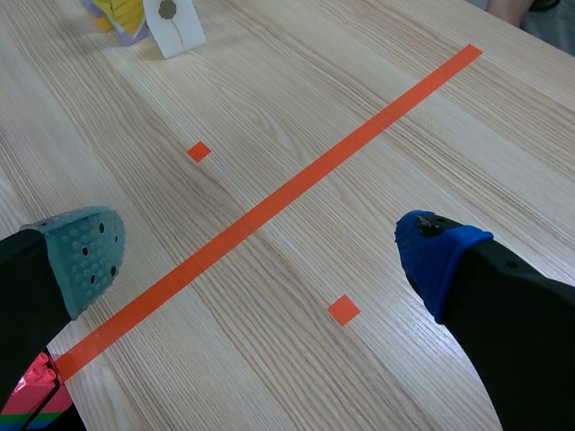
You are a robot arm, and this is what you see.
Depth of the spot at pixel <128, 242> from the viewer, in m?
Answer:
Looks like 0.331 m.
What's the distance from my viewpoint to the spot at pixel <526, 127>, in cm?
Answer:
About 36.0 cm from the camera.
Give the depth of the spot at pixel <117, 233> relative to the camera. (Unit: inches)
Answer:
4.5 in.
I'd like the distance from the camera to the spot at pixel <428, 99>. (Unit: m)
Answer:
0.384 m from the camera.
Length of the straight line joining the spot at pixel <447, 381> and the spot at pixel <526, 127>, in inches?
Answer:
Just about 10.6 in.
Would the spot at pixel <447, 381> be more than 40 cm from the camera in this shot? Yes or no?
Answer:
No
